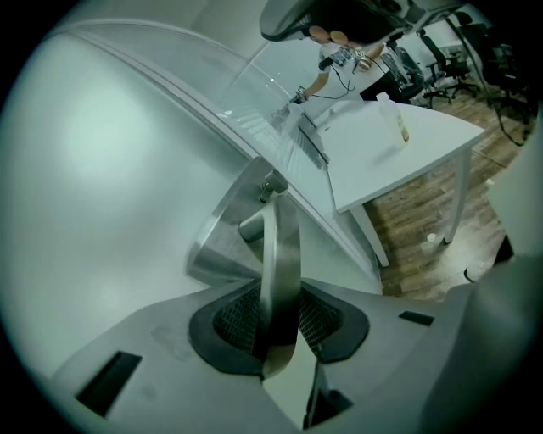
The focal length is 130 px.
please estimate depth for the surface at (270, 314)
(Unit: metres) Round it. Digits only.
0.07

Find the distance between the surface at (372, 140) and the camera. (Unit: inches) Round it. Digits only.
19

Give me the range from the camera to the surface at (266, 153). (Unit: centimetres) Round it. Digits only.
23

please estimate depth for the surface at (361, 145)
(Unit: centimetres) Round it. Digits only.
51

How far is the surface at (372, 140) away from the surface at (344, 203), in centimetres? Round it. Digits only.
40

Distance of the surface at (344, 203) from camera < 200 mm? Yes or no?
no

